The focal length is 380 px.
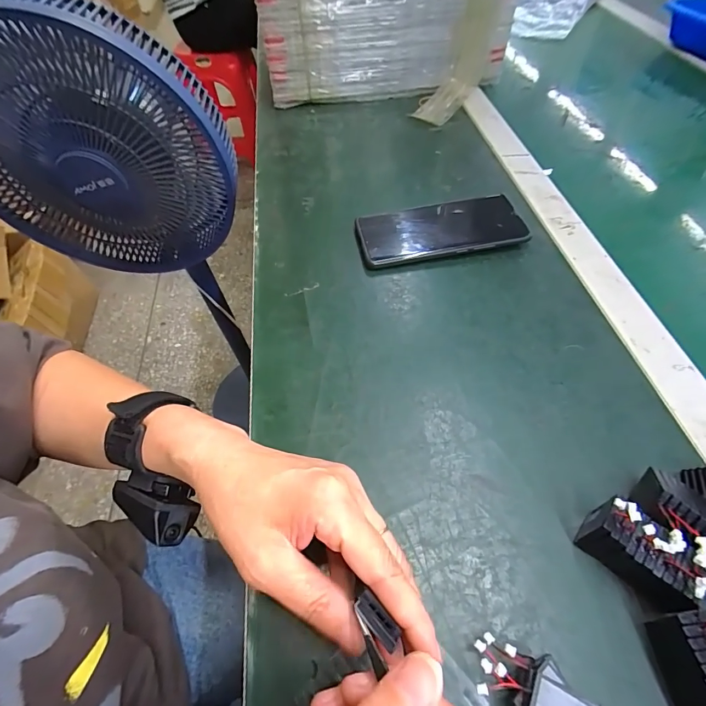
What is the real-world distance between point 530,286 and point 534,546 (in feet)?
0.72

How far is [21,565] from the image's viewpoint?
0.21m

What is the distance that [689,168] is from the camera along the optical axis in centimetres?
44.6

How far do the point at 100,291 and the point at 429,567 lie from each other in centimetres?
148.5

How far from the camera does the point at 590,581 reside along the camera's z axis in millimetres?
220

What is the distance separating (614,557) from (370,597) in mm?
152

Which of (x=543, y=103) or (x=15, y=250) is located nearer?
(x=543, y=103)

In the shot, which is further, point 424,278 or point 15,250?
point 15,250

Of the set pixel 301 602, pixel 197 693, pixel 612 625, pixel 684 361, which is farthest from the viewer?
pixel 197 693

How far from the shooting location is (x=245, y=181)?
1.67 meters

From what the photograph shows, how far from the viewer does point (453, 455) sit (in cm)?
26.3

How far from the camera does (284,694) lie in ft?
0.65

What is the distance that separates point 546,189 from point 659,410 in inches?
10.83

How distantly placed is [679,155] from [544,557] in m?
0.51

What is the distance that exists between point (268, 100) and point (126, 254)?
30.7 centimetres

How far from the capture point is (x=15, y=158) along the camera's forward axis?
426mm

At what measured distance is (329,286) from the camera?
1.185 ft

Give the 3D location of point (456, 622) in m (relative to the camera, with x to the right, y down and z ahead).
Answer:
(0.057, 0.148, 0.210)

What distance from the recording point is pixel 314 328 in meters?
0.33

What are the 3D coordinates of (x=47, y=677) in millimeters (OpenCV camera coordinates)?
(-167, 178, 210)

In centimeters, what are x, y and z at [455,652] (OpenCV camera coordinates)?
(5.4, 15.7, 20.2)

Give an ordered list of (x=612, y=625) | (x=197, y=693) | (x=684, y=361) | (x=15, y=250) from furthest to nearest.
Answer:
(x=15, y=250)
(x=197, y=693)
(x=684, y=361)
(x=612, y=625)

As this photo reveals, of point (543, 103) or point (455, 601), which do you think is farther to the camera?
point (543, 103)
